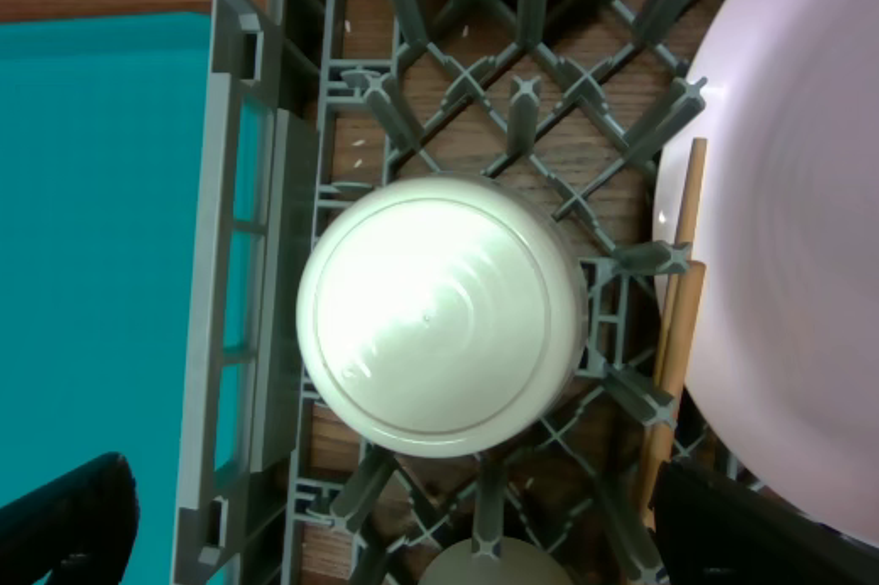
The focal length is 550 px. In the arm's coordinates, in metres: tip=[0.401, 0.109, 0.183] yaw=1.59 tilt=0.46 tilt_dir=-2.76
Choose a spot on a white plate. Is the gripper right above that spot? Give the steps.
White plate: pixel (813, 388)
Where the gripper would land: (443, 388)
Error right in the picture ≈ 0.147 m
Error up in the picture ≈ -0.007 m
Picture right, in the arm's axes = (cos(yaw), sin(yaw)) = (cos(1.59), sin(1.59)) = (-0.019, 1.000)
Picture up, in the arm's axes = (-sin(yaw), cos(yaw)) = (-1.000, -0.019)
Move = error right × picture right + error up × picture up = 0.147 × (-0.019, 1.000) + (-0.007) × (-1.000, -0.019) = (0.004, 0.147) m
Target = tip + move = (0.401, 0.109) + (0.004, 0.147) = (0.405, 0.256) m
Length of the move = √(0.004² + 0.147²) = 0.147 m
Lined up (within 0.02 m)? 0.147 ≥ 0.02, so no
